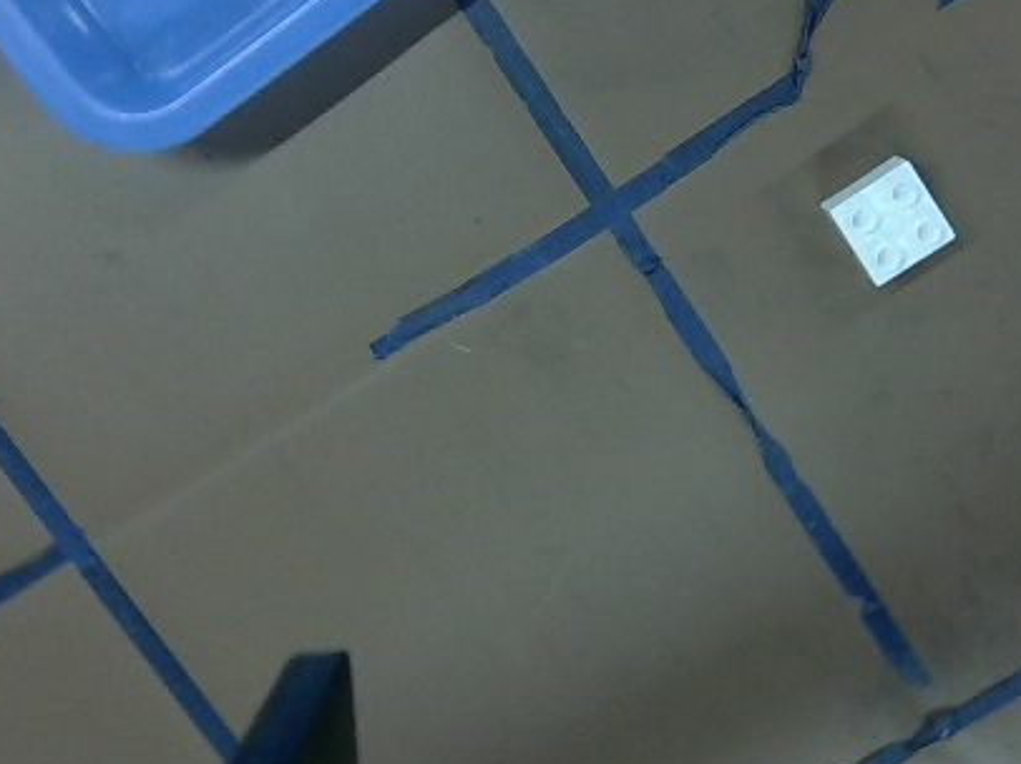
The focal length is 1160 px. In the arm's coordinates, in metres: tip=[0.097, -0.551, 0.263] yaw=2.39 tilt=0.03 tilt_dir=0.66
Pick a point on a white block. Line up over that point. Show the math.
White block: at (888, 214)
Where the gripper would land: (655, 327)
Offset right in the picture ≈ 0.080 m
Offset up in the picture ≈ 0.042 m
Picture right, in the arm's axes = (cos(yaw), sin(yaw)) = (cos(2.39), sin(2.39)) = (-0.731, 0.683)
Picture up, in the arm's axes = (-sin(yaw), cos(yaw)) = (-0.683, -0.731)
Move = offset right × picture right + offset up × picture up = 0.080 × (-0.731, 0.683) + 0.042 × (-0.683, -0.731) = (-0.087, 0.024) m
Target = tip + move = (0.097, -0.551) + (-0.087, 0.024) = (0.010, -0.527) m
Length of the move = √((-0.087)² + 0.024²) = 0.090 m
Already lined up (within 0.02 m)? 0.090 ≥ 0.02, so no
